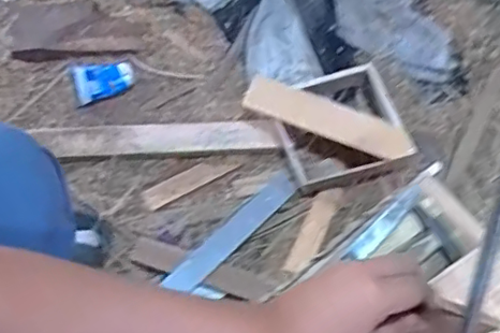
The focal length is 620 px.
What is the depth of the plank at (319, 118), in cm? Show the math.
Edge pixels: (247, 89), (415, 153)
Real size ≈ 27.3 cm
Size in pixels = √((415 - 247)² + (153 - 89)²) = 180 px
Depth = focal length · real size / size in pixels = 620 · 27.3 / 180 = 94.0 cm
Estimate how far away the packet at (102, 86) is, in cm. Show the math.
Edge pixels: (73, 87), (134, 73)
Real size ≈ 10.3 cm
Size in pixels = √((134 - 73)² + (87 - 73)²) = 63 px
Depth = focal length · real size / size in pixels = 620 · 10.3 / 63 = 101.4 cm
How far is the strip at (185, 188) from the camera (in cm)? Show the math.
Edge pixels: (143, 204), (235, 158)
Real size ≈ 16.3 cm
Size in pixels = √((235 - 143)² + (204 - 158)²) = 103 px
Depth = focal length · real size / size in pixels = 620 · 16.3 / 103 = 98.1 cm
